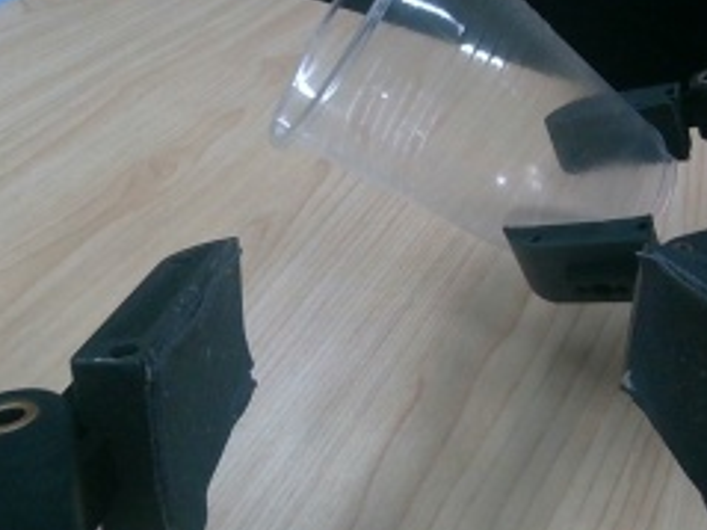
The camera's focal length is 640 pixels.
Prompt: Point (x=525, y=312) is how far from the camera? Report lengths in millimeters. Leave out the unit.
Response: 244

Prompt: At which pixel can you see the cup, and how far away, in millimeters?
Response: (x=462, y=102), 148 mm

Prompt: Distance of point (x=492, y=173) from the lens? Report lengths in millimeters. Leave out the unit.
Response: 158

